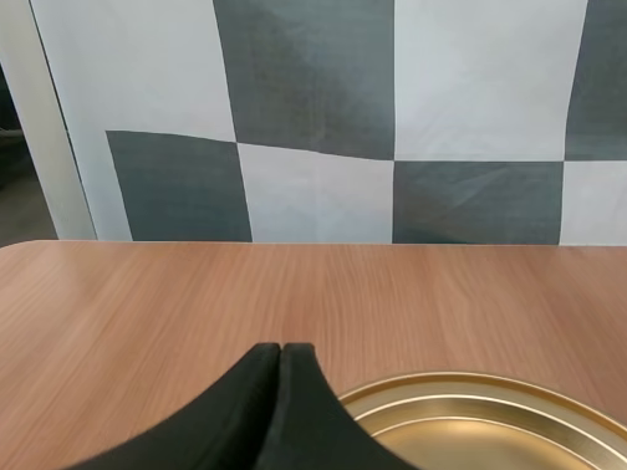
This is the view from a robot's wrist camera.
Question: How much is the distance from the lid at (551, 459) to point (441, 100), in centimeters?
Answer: Somewhere around 31 centimeters.

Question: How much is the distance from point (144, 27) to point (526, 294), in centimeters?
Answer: Somewhere around 40 centimeters.

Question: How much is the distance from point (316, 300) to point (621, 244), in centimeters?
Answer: Somewhere around 29 centimeters.

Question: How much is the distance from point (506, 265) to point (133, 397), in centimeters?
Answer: Somewhere around 31 centimeters.

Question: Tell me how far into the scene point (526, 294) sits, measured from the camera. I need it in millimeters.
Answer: 375 millimeters from the camera.

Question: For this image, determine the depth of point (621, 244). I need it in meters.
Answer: Around 0.43 meters.

